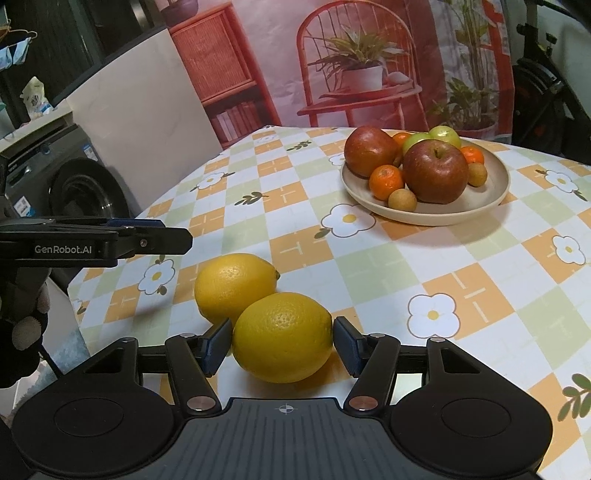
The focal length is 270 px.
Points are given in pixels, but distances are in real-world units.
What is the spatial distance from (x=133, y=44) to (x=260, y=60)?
68.7 cm

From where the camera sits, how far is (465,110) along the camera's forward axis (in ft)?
2.569

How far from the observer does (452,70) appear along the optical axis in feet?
2.244

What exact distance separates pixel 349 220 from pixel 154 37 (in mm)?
1164

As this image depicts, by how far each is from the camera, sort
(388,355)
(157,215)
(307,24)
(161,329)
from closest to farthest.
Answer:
(388,355), (161,329), (157,215), (307,24)

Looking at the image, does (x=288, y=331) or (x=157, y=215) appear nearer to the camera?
(x=288, y=331)

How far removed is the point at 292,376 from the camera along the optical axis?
128 mm

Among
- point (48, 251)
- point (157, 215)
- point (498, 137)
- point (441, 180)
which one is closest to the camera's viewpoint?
point (48, 251)

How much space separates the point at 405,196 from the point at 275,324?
177 millimetres

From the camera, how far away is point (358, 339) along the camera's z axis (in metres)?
0.104

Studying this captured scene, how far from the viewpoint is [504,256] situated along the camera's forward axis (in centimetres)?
17.6

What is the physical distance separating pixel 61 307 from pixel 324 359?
1091mm

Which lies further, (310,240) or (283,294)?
(310,240)

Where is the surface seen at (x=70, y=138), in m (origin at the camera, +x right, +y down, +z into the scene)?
(-0.959, -0.541, 0.876)

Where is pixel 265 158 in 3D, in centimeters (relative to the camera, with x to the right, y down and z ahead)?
(-3.1, -17.9, 47.1)

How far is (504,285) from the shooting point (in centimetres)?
15.8

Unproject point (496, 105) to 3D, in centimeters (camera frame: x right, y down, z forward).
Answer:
(88.0, -63.1, 74.2)

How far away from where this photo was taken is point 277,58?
677 millimetres

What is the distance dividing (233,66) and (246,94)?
0.104m

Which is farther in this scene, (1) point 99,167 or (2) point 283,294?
(1) point 99,167

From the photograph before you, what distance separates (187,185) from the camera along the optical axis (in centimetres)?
49.8

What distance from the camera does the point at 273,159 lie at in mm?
456

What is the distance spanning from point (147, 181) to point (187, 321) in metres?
1.194
